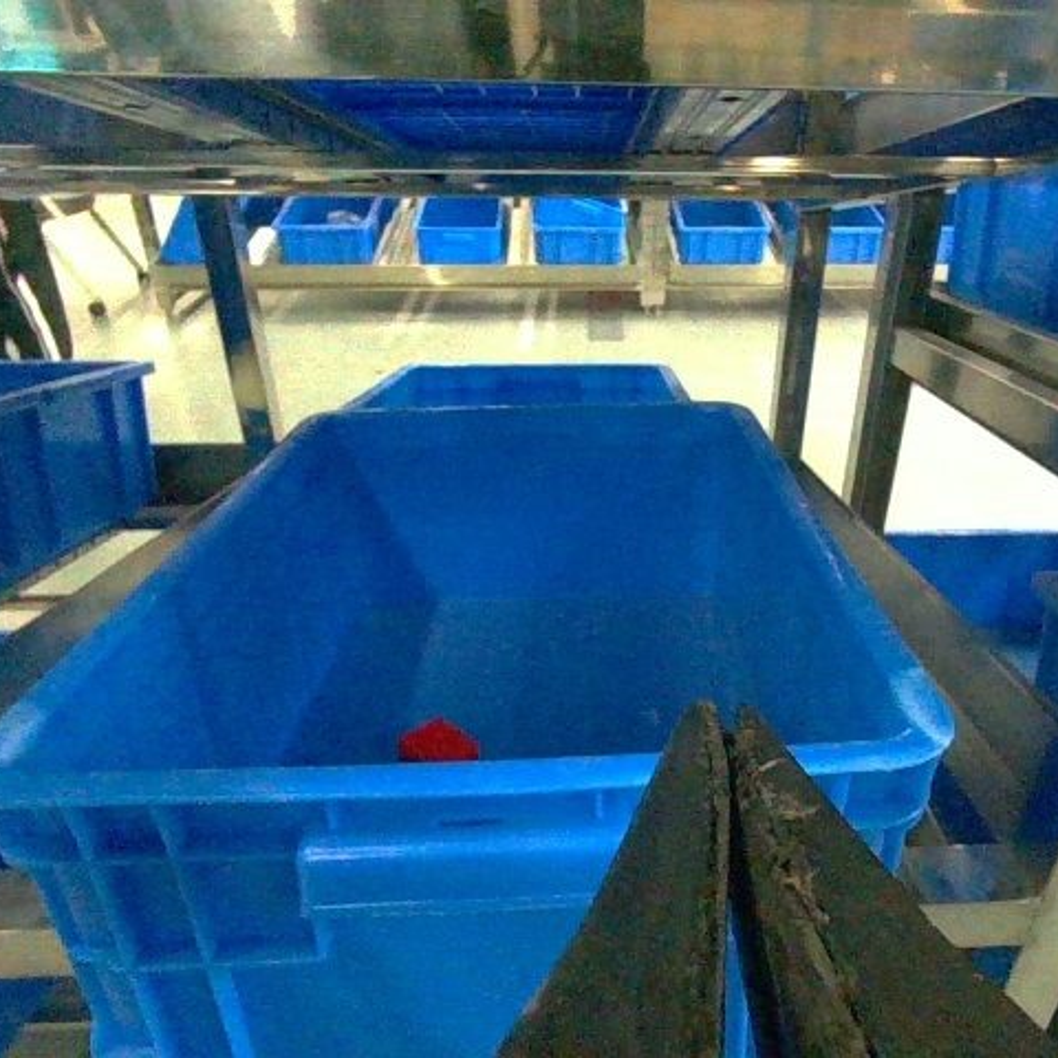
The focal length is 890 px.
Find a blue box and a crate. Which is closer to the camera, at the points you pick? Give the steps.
Blue box: pixel (62, 472), depth ~ 90.7 cm
Crate: pixel (201, 937), depth ~ 29.2 cm
Compare the depths: 29.2 < 90.7
Answer: crate
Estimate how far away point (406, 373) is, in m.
1.02
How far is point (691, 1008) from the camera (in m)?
0.06
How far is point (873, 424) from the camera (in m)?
1.04
